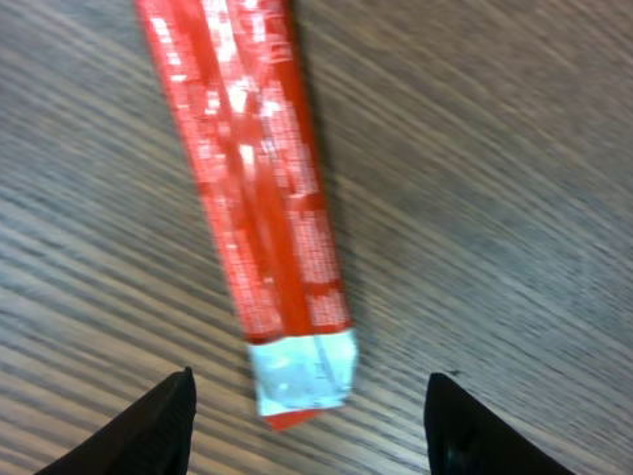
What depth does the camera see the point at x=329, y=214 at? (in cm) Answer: The point at x=329, y=214 lies at roughly 10.7 centimeters from the camera.
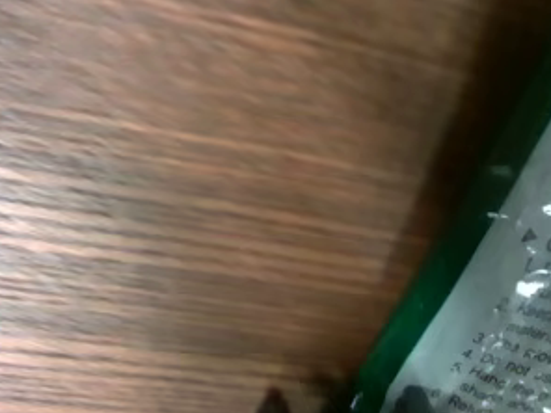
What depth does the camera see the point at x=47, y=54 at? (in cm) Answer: The point at x=47, y=54 lies at roughly 7.4 centimeters from the camera.
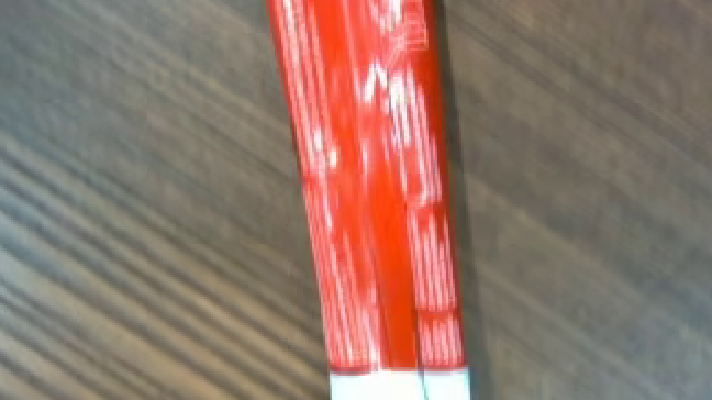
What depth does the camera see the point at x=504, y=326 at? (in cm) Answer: The point at x=504, y=326 lies at roughly 15.0 centimeters from the camera.
